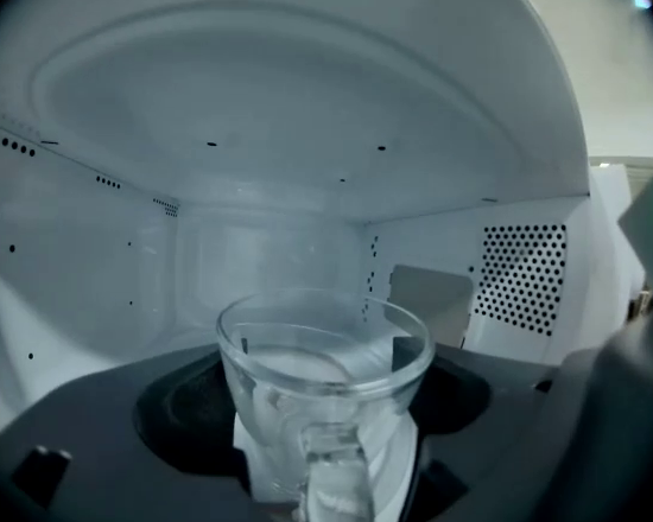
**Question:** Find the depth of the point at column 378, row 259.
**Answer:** Approximately 249 millimetres

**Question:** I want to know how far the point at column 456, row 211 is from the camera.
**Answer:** Approximately 134 millimetres

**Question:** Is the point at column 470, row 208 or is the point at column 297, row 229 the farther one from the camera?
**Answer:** The point at column 297, row 229

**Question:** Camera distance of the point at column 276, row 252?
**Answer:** Approximately 256 millimetres

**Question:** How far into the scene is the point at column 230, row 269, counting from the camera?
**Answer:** Approximately 238 millimetres

